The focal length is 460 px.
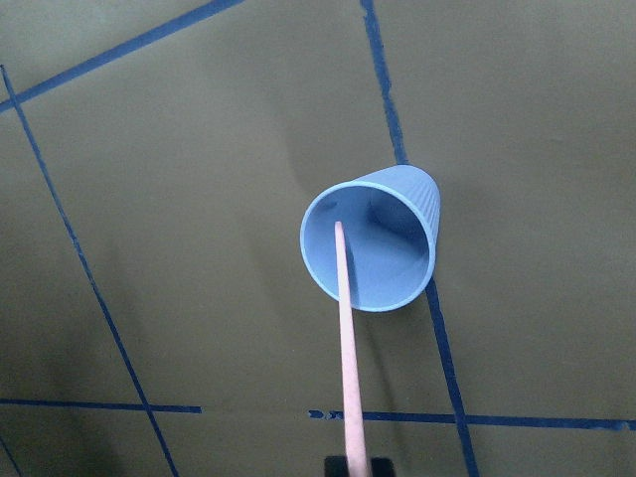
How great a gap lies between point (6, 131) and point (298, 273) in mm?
388

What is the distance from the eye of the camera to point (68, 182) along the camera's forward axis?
0.516 m

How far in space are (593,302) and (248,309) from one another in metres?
0.307

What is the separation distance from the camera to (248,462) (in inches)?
21.90

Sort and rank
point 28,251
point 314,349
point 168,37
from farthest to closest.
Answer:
point 28,251 → point 314,349 → point 168,37

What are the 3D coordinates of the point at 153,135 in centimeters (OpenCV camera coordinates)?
(-16.0, -9.8, 44.6)

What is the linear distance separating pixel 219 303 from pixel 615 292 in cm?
35.7

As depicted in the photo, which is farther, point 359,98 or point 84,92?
point 84,92

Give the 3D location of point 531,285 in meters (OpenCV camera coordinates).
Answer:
(0.163, 0.038, 0.352)

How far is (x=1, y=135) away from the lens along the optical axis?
0.534 m

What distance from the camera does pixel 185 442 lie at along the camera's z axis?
0.598 meters

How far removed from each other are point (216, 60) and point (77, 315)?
0.394m

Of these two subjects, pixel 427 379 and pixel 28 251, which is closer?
pixel 427 379

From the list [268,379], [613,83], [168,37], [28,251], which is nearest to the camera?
[613,83]

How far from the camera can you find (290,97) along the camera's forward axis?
0.377 m

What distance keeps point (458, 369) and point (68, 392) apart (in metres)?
0.563

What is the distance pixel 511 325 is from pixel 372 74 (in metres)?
0.226

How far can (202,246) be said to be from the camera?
1.539 feet

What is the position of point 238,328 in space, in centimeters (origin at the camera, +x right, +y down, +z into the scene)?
(-8.5, 9.8, 48.8)

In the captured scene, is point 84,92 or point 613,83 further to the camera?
point 84,92

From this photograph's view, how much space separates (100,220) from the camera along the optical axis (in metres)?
0.515

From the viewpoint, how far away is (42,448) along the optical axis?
0.739m

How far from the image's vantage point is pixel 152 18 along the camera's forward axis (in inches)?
15.80
